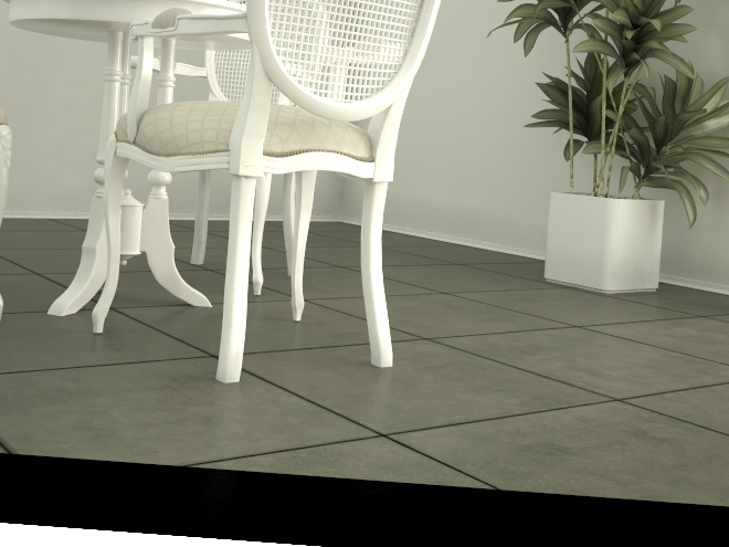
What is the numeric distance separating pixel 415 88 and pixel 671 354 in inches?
122

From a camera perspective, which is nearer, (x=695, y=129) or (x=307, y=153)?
(x=307, y=153)

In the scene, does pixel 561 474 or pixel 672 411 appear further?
pixel 672 411

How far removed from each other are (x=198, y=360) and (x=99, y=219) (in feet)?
2.17

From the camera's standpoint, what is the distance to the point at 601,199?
3654mm

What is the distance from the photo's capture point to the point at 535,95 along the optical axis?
184 inches

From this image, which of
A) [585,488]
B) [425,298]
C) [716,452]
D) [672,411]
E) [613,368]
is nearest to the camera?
[585,488]

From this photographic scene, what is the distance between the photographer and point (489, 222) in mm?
4969

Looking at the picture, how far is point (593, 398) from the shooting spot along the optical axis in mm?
2079

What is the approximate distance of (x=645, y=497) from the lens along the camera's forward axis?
1507 millimetres

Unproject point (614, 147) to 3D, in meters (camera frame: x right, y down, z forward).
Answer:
(0.96, -0.48, 3.73)

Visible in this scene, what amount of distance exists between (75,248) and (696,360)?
2.39m

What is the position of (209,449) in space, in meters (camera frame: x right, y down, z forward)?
(-0.24, 0.27, 1.57)

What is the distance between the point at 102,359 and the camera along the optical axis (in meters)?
2.09

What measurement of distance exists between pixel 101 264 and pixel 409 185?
3050 mm

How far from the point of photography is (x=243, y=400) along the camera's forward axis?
6.10 feet

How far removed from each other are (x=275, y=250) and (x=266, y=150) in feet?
7.46

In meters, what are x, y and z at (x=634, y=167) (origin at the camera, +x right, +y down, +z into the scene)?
(1.03, -0.41, 3.72)

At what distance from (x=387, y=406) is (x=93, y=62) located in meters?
3.60

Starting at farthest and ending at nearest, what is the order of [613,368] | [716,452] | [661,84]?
[661,84], [613,368], [716,452]

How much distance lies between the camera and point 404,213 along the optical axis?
18.1ft

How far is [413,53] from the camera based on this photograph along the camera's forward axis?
2.10 m

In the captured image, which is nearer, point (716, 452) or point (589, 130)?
point (716, 452)
